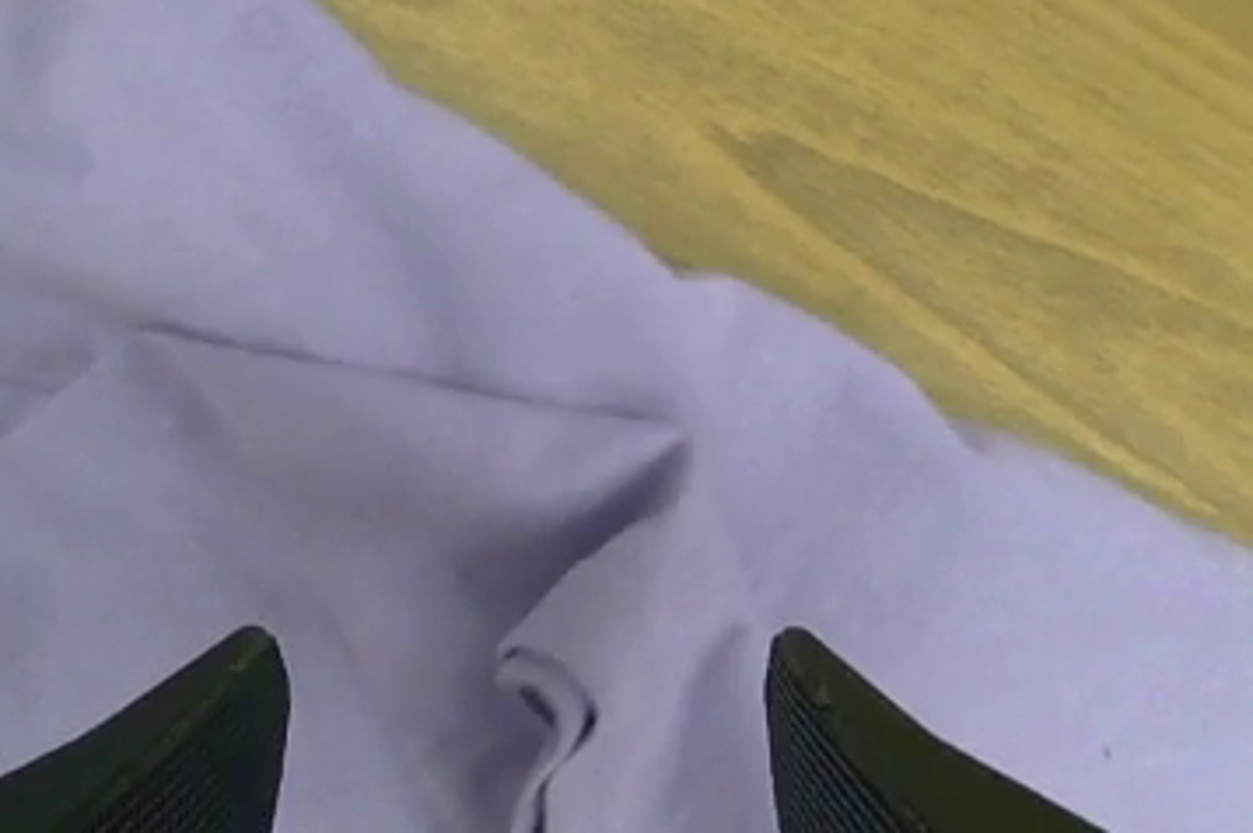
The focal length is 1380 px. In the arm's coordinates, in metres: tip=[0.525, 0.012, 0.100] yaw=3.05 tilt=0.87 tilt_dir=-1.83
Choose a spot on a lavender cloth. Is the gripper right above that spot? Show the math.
Lavender cloth: pixel (120, 334)
Where the gripper would land: (449, 597)
Gap right in the image ≈ -0.051 m
Gap up in the image ≈ 0.043 m
Image right, in the arm's axes = (cos(yaw), sin(yaw)) = (cos(3.05), sin(3.05)) = (-0.996, 0.091)
Image up, in the arm's axes = (-sin(yaw), cos(yaw)) = (-0.091, -0.996)
Move = gap right · image right + gap up · image up = -0.051 · (-0.996, 0.091) + 0.043 · (-0.091, -0.996) = (0.047, -0.047) m
Goal = tip + move = (0.525, 0.012) + (0.047, -0.047) = (0.572, -0.035) m
Distance to move = √(0.047² + (-0.047)²) = 0.066 m
Lined up (within 0.02 m)? 0.066 ≥ 0.02, so no
